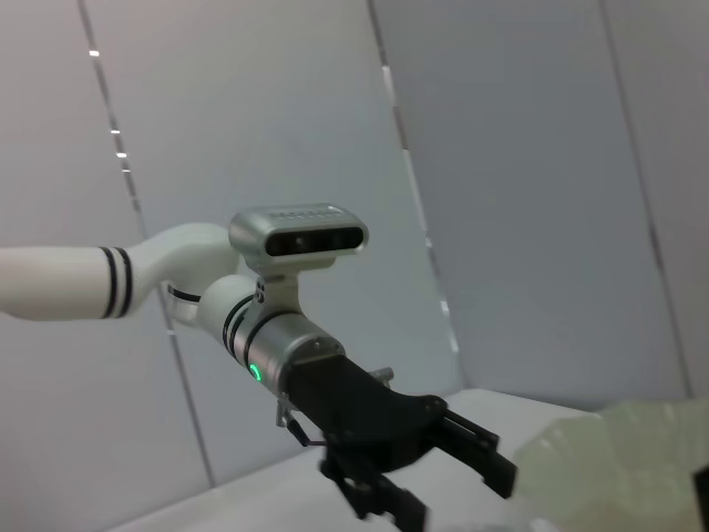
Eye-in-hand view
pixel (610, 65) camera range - 67.9 cm
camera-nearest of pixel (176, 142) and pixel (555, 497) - Pixel (555, 497)
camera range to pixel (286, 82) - 96.3 cm
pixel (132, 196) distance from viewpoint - 86.7 cm
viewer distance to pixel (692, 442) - 58.7 cm
